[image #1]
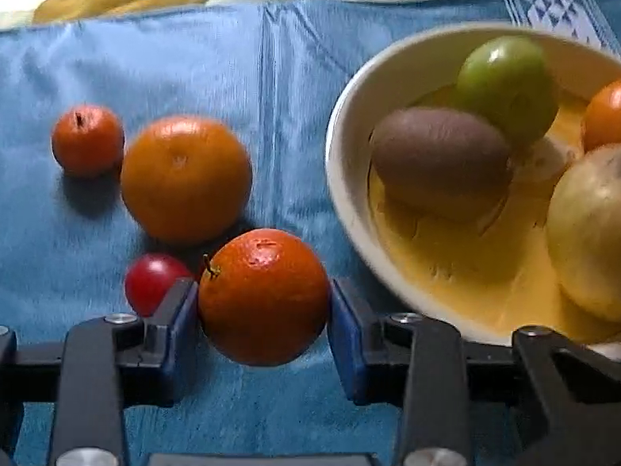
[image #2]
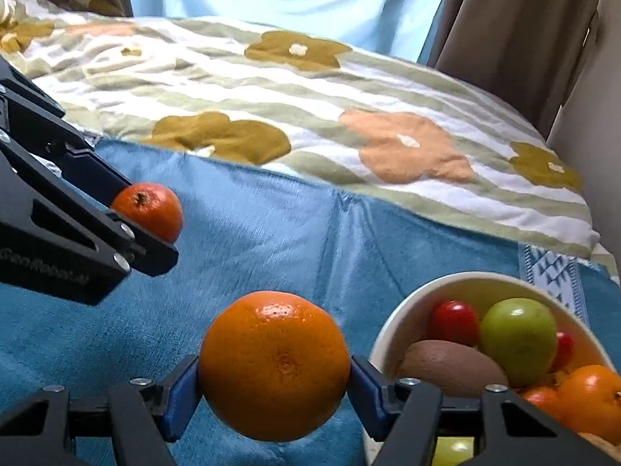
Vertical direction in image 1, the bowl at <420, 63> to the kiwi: down.
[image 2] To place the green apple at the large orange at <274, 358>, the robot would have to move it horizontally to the left in the image.
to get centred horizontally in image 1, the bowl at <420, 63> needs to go left.
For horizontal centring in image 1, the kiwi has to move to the left.
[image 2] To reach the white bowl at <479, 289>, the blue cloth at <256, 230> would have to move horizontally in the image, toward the right.
